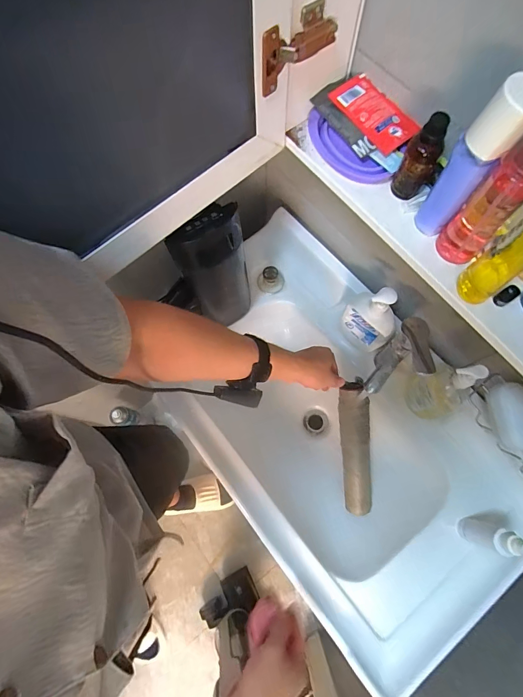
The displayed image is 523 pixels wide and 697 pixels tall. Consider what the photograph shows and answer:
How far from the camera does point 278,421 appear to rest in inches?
31.70

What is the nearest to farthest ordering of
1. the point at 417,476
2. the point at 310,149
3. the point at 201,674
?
the point at 310,149 < the point at 417,476 < the point at 201,674

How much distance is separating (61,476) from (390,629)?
63.1 cm

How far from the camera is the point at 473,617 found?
0.574m

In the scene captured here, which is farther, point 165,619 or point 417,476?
point 165,619

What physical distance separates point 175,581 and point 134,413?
622mm

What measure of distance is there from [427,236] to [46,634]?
50.4 centimetres

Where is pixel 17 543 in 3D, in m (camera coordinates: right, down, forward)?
(-0.138, 0.111, 0.199)

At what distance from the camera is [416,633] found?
58.1 cm

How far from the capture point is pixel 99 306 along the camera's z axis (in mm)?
300

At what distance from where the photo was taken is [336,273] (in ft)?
2.501

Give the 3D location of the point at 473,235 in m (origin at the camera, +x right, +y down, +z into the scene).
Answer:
(0.220, -0.117, 0.365)

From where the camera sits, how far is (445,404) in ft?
1.992

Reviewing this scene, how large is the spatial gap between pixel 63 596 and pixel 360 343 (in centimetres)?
62.4

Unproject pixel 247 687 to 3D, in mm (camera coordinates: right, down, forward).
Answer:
(-15, 376, 390)

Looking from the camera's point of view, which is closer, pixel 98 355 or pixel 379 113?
pixel 98 355

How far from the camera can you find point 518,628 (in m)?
0.762

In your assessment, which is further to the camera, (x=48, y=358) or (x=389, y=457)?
(x=389, y=457)

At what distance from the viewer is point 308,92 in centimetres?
46.2

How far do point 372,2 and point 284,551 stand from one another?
2.549 ft

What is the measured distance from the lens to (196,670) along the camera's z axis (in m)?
1.187

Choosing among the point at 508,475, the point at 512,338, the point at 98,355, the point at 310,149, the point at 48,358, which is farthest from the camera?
the point at 508,475

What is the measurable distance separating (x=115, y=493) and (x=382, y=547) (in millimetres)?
507
